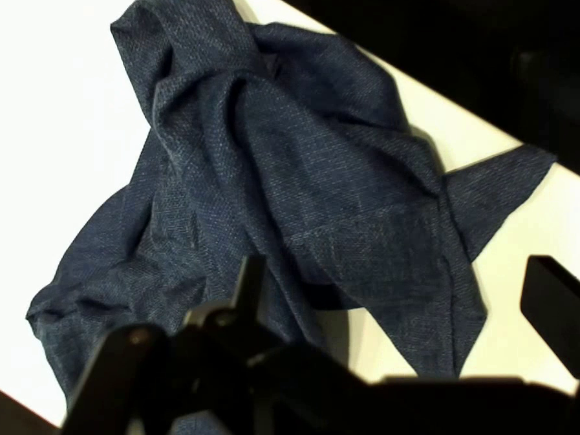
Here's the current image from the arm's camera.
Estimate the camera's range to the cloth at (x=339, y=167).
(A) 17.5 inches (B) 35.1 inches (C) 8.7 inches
(A)
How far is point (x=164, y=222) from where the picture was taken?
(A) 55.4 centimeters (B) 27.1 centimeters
(A)
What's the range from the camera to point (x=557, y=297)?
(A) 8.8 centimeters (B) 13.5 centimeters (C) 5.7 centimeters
(B)
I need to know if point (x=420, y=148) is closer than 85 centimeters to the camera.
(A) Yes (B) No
(A)
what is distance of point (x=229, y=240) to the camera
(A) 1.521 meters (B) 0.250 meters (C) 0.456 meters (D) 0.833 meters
(C)
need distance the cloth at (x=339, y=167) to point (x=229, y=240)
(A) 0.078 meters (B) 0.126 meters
(B)
